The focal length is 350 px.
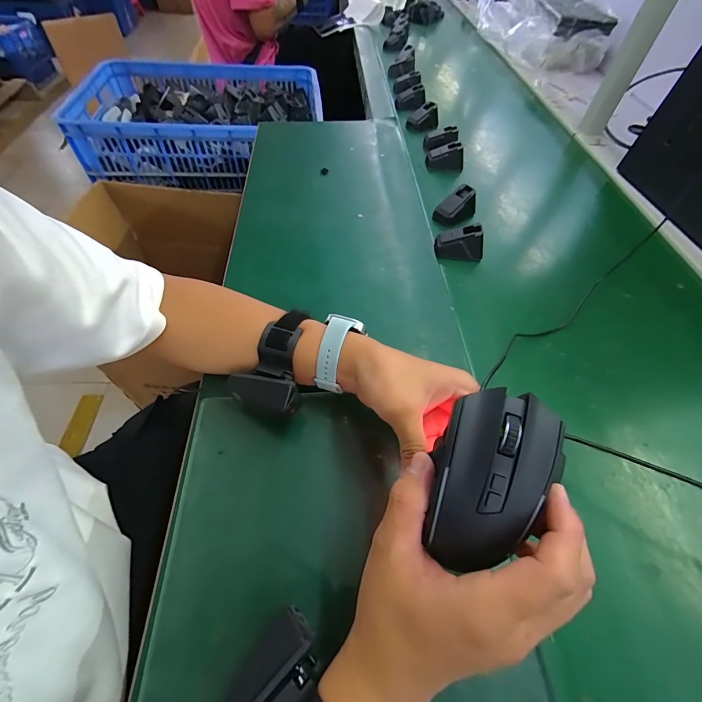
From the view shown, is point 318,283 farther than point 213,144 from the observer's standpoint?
No

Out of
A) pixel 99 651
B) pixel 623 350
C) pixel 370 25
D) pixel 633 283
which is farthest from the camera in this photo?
pixel 370 25

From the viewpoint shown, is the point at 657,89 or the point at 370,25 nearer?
the point at 657,89

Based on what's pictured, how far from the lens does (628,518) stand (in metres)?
0.311

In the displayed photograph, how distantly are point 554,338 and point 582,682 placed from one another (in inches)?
12.60

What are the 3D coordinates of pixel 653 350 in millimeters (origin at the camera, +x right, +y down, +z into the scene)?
(376, 0, 431)

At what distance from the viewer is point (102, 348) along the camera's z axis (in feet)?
0.970

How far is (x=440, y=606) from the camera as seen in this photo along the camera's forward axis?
0.174 m

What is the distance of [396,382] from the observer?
0.267 meters

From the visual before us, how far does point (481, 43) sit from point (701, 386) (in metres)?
1.315

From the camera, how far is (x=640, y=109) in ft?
2.575

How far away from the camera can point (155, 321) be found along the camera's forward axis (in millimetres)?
331

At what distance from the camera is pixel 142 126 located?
0.774m

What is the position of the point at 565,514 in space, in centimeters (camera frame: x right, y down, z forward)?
(10.7, 8.2, 17.2)

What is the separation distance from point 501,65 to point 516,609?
1.407 m

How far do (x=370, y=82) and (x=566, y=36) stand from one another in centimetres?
59.0

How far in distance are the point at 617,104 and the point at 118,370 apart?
140.0 cm

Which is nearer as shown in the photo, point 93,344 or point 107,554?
point 93,344

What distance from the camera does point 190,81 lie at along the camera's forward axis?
102.3 centimetres

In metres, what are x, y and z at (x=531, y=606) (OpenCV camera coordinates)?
(0.083, 0.117, 0.159)

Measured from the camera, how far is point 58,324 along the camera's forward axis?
0.256m

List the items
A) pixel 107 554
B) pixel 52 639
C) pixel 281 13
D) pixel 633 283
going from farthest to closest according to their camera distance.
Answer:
pixel 281 13 > pixel 633 283 > pixel 107 554 > pixel 52 639

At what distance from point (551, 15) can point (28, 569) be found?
152.0cm
